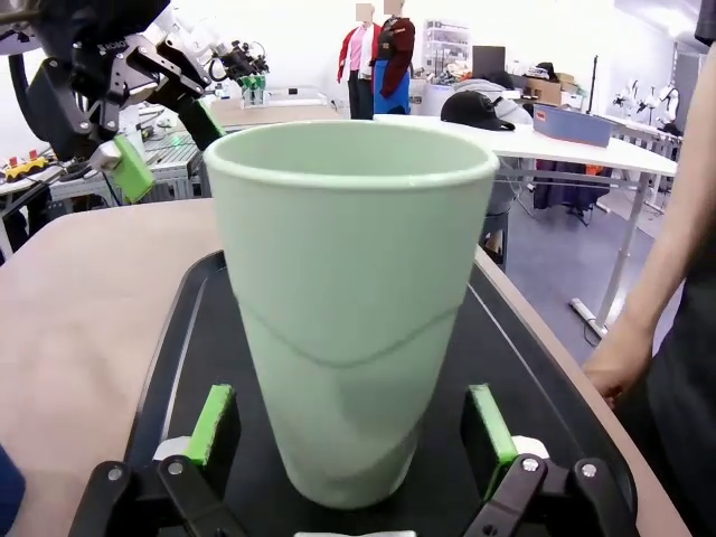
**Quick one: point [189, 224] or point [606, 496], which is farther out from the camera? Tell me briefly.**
The more distant is point [189, 224].

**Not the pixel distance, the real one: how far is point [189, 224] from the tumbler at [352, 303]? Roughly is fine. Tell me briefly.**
That's roughly 44 cm.

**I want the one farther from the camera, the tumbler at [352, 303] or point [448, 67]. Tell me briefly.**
It would be point [448, 67].

